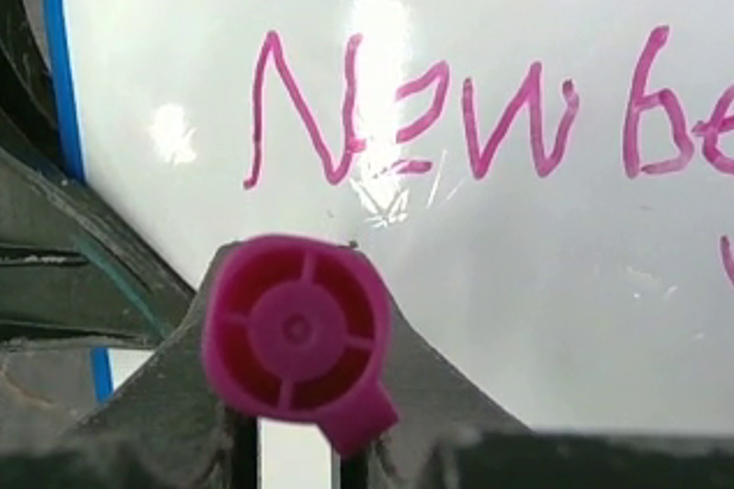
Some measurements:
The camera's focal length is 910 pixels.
Question: Compared to the pink marker at column 297, row 337, does the whiteboard at column 688, row 348 lie to the left or the right in this wrist-camera image?
Answer: Right.

Question: Toward the pink marker at column 297, row 337: does the whiteboard at column 688, row 348 go closer to the camera or farther from the camera?
Answer: Closer.

Question: Check this for me: is the pink marker at column 297, row 337 narrower than 3 centimetres? (Y/N)
Answer: Y.

